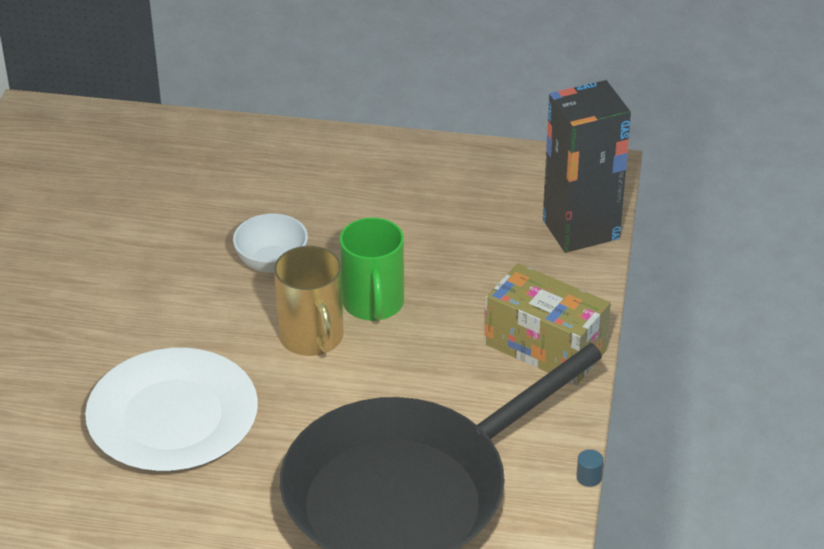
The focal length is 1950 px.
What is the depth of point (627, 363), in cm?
361.6
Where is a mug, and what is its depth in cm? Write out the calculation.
Position in the image: (309, 300)
Opposite edges: (306, 246), (313, 355)
Apparent span = √((313 - 306)² + (355 - 246)²) = 109 px
True span ≈ 12.7 cm
Depth = focal length · true span / apparent span = 1950 · 12.7 / 109 = 227.2 cm
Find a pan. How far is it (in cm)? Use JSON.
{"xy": [405, 469], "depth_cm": 214.4}
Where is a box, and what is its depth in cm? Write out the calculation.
Position in the image: (543, 319)
Opposite edges: (486, 298), (606, 348)
Apparent span = √((606 - 486)² + (348 - 298)²) = 130 px
True span ≈ 15.5 cm
Depth = focal length · true span / apparent span = 1950 · 15.5 / 130 = 232.5 cm
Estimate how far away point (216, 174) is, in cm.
253.7
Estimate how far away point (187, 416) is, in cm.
220.6
